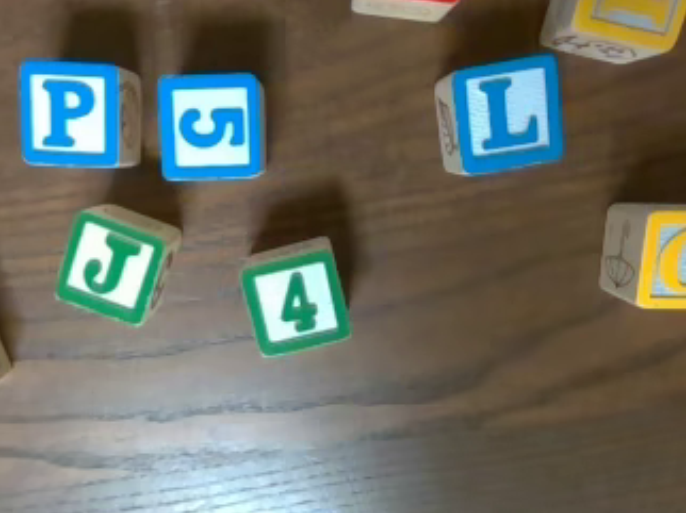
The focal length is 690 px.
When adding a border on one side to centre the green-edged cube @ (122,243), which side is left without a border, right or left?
right
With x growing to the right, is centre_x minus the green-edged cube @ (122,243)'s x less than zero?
no
